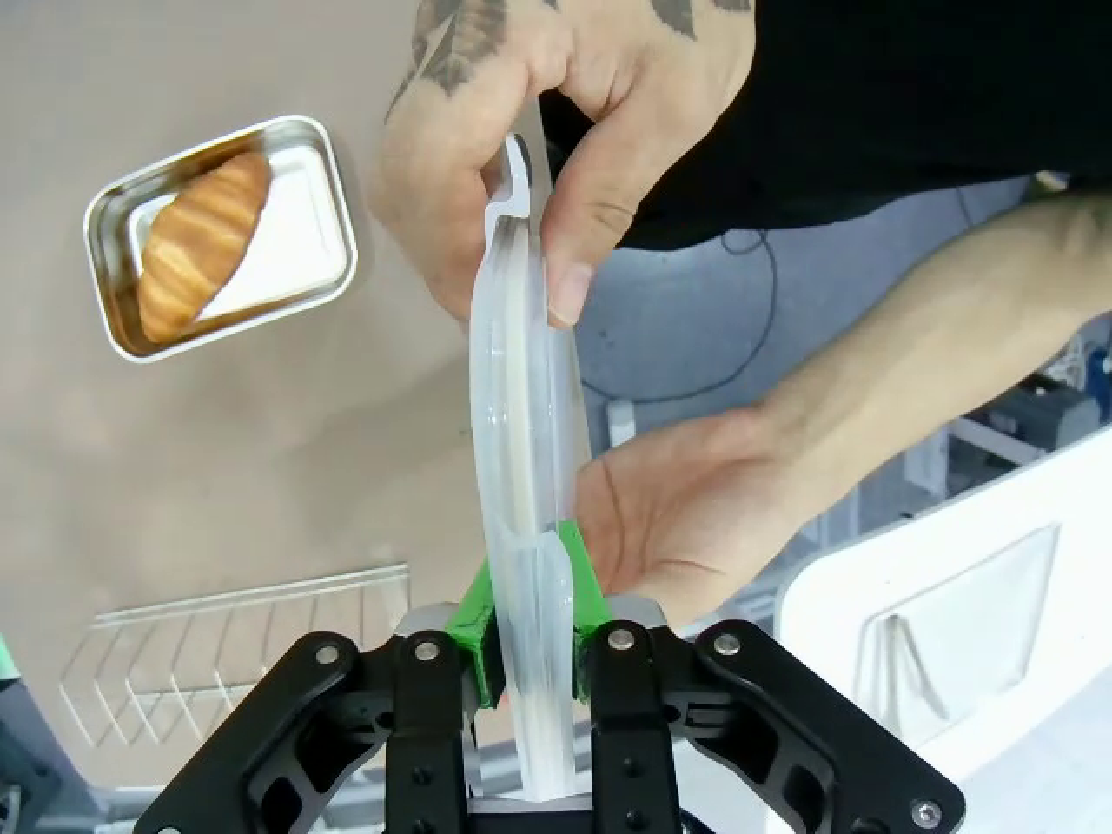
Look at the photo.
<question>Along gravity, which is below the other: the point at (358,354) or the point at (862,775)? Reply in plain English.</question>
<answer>The point at (358,354) is lower.</answer>
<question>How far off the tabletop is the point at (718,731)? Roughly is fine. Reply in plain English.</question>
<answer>It's 388mm up.</answer>
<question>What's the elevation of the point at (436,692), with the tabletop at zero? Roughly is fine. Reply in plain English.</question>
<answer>It's 380mm up.</answer>
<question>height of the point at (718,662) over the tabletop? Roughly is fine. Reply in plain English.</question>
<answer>Its height is 387mm.</answer>
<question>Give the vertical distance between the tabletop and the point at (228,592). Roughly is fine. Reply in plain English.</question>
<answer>Its height is 0mm.</answer>
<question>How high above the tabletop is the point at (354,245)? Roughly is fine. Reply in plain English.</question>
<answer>Its height is 15mm.</answer>
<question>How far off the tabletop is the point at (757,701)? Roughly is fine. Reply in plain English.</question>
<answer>It's 396mm up.</answer>
